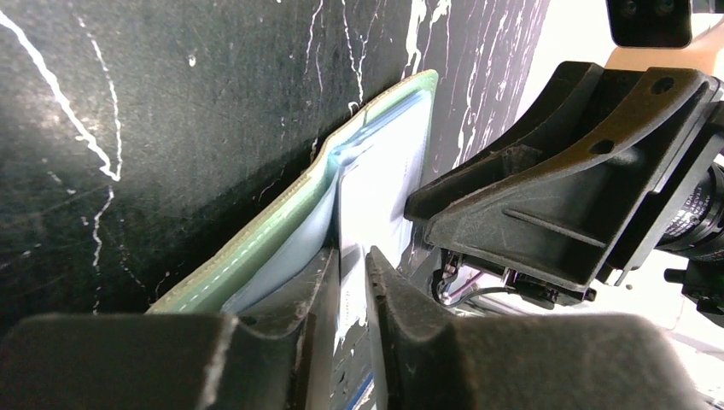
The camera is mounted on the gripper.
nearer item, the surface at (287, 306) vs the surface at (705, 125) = the surface at (287, 306)
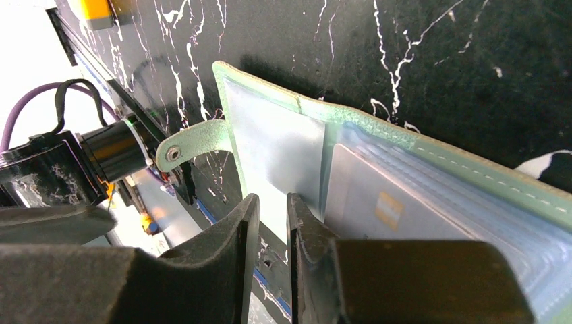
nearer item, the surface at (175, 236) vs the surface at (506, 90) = the surface at (506, 90)
